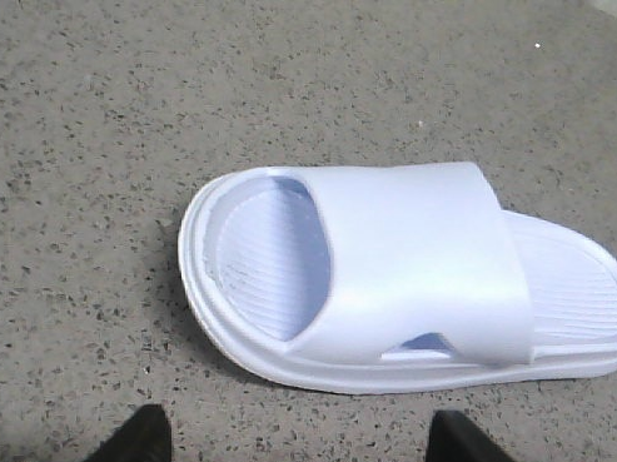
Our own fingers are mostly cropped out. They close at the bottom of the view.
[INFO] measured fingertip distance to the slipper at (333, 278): 10 cm.
